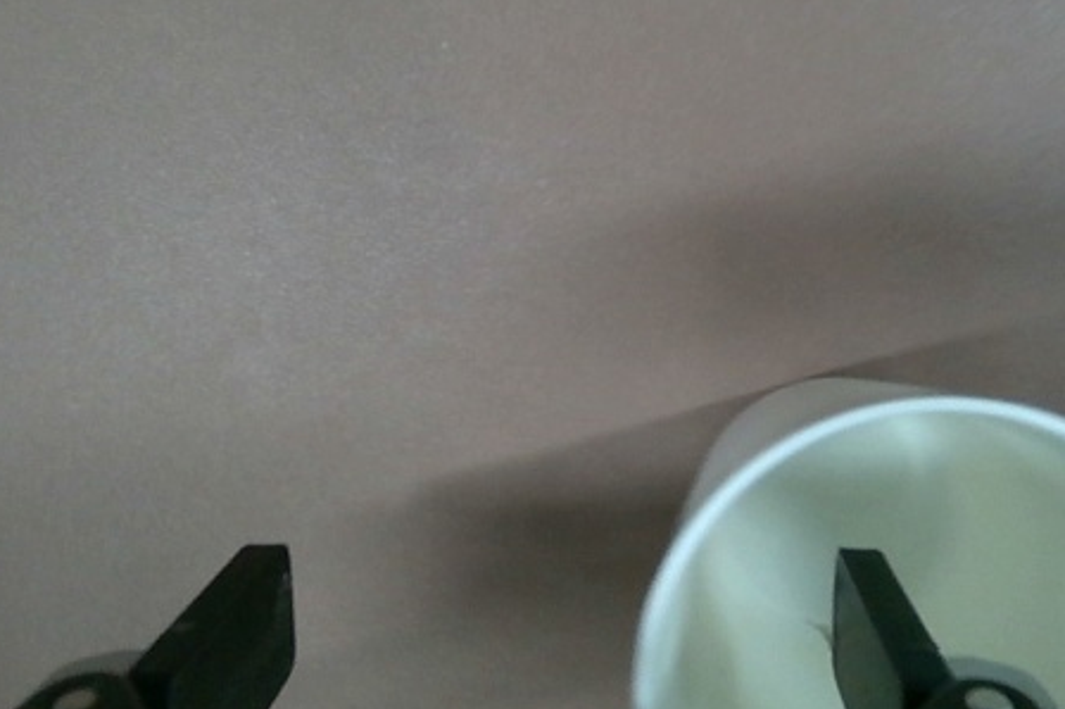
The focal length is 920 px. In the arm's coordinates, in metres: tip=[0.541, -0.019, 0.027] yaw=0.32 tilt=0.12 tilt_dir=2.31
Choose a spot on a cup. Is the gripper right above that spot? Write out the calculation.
Cup: pixel (1049, 557)
Spot straight below the gripper: (582, 543)
Error right in the picture ~ 0.093 m
Error up in the picture ~ 0.001 m
Picture right, in the arm's axes = (cos(yaw), sin(yaw)) = (cos(0.32), sin(0.32)) = (0.949, 0.315)
Picture up, in the arm's axes = (-sin(yaw), cos(yaw)) = (-0.315, 0.949)
Move = error right * picture right + error up * picture up = 0.093 * (0.949, 0.315) + 0.001 * (-0.315, 0.949) = (0.088, 0.030) m
Target = tip + move = (0.541, -0.019) + (0.088, 0.030) = (0.629, 0.011) m
Distance to move = sqrt(0.088**2 + 0.030**2) = 0.093 m
Lined up (within 0.02 m)? 0.093 >= 0.02, so no
